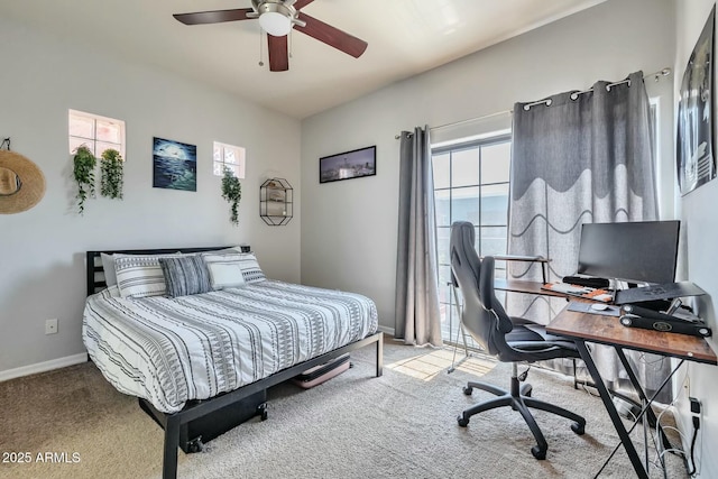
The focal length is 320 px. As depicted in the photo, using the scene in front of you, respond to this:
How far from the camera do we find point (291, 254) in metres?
4.55

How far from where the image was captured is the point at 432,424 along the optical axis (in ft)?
6.31

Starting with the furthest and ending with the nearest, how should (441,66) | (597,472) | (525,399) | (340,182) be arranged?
(340,182) > (441,66) > (525,399) > (597,472)

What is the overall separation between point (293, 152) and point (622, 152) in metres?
3.67

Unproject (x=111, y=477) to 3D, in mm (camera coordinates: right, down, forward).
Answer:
(-1148, 1104, 1495)

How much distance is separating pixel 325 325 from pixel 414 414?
787mm

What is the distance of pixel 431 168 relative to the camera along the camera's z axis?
3248 mm

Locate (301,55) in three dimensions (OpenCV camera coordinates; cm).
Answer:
(-54, -172, 301)

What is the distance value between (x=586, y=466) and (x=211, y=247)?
11.9 feet

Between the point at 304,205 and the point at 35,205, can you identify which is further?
the point at 304,205

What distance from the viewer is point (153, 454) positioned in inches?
65.0

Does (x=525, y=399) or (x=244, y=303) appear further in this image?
(x=244, y=303)

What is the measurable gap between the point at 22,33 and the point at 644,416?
4964 millimetres

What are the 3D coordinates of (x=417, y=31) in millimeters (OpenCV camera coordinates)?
(485, -1710, 2654)

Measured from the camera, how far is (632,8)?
7.36 ft

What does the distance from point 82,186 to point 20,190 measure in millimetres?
393

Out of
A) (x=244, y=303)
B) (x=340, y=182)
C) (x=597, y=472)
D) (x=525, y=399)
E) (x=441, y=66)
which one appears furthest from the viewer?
(x=340, y=182)

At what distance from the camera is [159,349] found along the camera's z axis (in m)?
1.52

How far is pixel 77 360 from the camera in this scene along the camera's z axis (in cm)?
283

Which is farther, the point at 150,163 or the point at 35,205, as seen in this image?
the point at 150,163

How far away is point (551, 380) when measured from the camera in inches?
96.6

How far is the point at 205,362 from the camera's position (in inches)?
62.7

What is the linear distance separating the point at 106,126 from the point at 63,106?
1.06 feet
